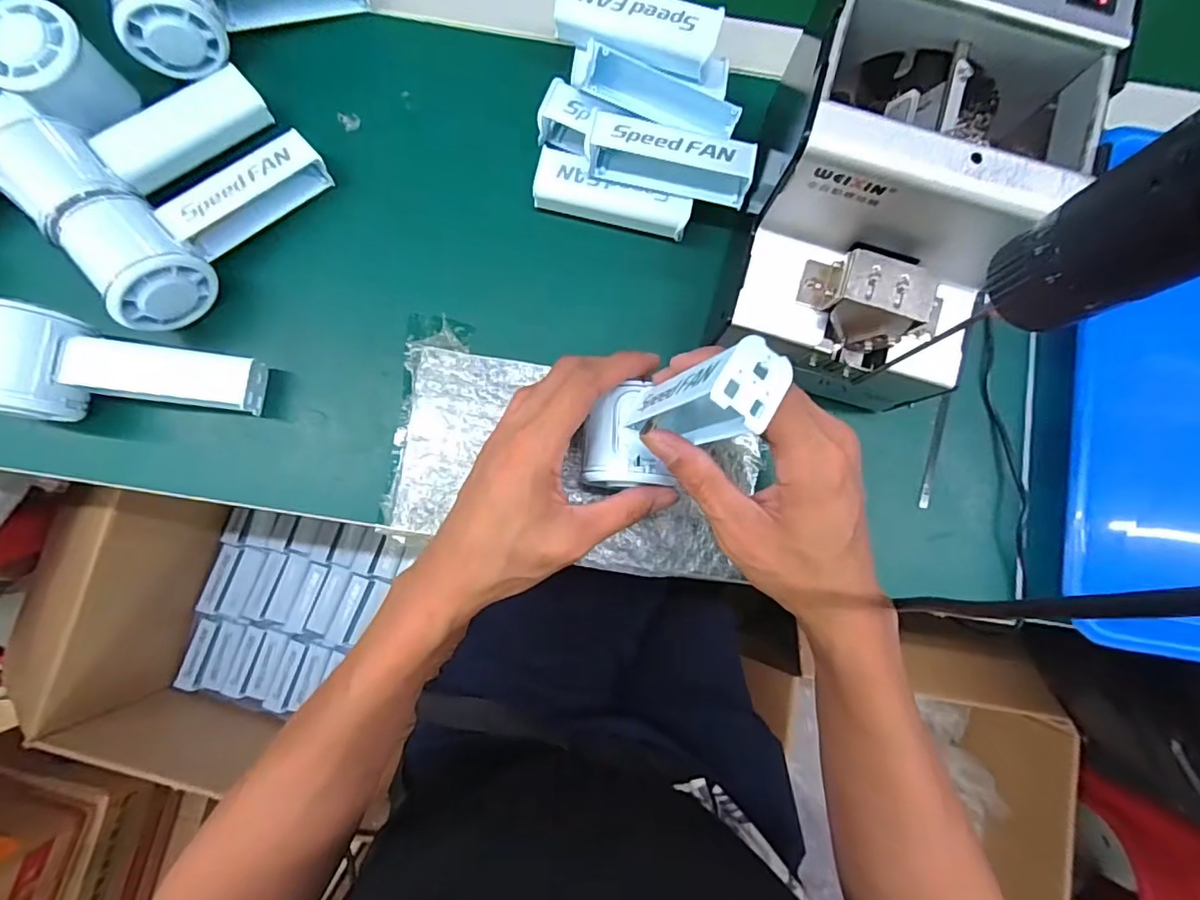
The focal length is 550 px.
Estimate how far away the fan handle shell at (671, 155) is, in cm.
33.8
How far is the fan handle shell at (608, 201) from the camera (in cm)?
35.8
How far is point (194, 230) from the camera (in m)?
0.309
